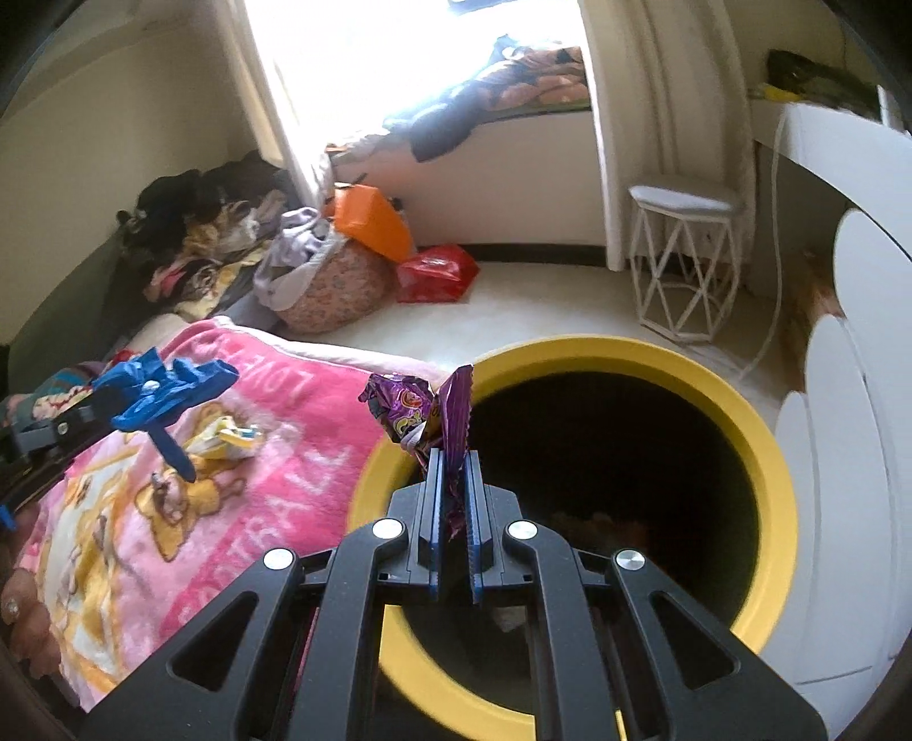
- Estimate the distance that separates the orange bag near [365, 217] and the red bag near [442, 273]. In cm, please. Roughly is fine. Format: JSON
- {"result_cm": 42}
- Please work out how wide the red bag near [442, 273] is. In cm, please. Roughly is fine. Format: JSON
- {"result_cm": 36}
- Along the viewing direction, how far away is the orange bag near [365, 217], in cm? Roughly is fine. Format: JSON
- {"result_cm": 135}
